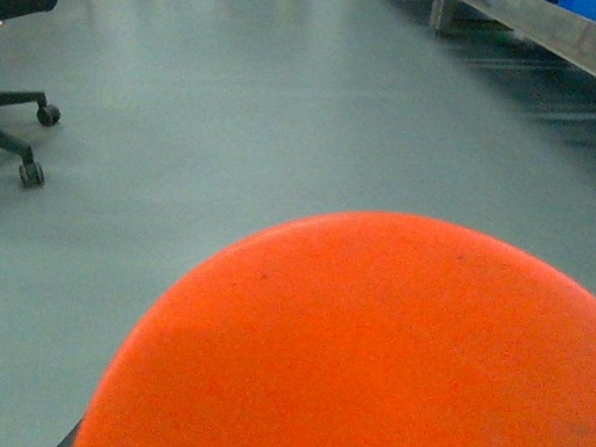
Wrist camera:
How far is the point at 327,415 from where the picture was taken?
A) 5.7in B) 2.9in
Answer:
B
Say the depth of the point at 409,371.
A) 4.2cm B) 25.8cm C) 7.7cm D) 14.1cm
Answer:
C
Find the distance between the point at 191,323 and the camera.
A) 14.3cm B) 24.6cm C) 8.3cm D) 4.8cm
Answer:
C
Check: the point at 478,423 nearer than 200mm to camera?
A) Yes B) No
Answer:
A
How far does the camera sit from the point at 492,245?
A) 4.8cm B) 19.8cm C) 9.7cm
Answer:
C
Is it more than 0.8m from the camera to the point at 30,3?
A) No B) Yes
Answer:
B
